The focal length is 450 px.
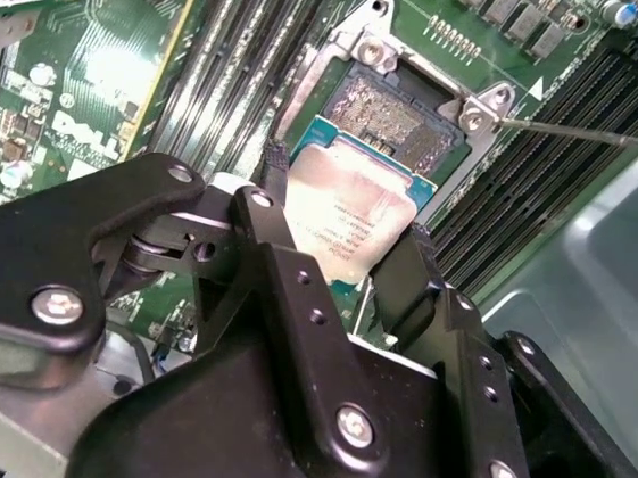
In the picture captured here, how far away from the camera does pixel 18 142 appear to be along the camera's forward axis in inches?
6.88

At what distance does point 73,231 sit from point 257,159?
4.40 inches

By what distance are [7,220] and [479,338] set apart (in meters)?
0.101

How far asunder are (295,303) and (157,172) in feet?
0.154

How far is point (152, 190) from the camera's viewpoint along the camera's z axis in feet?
0.307

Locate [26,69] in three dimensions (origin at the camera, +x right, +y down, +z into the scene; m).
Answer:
(-0.108, -0.062, 0.161)

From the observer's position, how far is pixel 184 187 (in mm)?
101

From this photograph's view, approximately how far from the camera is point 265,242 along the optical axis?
9.1cm

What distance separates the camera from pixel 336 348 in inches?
2.91

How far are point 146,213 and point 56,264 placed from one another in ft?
0.085

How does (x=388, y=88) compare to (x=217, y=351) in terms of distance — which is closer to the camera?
(x=217, y=351)

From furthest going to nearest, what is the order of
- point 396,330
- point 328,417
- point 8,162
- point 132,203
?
1. point 8,162
2. point 396,330
3. point 132,203
4. point 328,417

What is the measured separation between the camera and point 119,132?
17.5 cm

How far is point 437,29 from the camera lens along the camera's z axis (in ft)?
0.513

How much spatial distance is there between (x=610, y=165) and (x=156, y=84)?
175 millimetres

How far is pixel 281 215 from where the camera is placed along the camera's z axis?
110 millimetres

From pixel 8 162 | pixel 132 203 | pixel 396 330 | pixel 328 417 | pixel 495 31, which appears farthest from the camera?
pixel 8 162

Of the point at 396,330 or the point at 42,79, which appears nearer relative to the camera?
the point at 396,330

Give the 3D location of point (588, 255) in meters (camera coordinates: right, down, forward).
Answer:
(0.109, 0.007, 0.184)

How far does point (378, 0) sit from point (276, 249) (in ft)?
0.353

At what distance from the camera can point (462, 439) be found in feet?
0.238

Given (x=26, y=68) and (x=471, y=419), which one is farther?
(x=26, y=68)

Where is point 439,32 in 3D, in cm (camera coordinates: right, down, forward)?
(4.2, -7.1, 15.7)
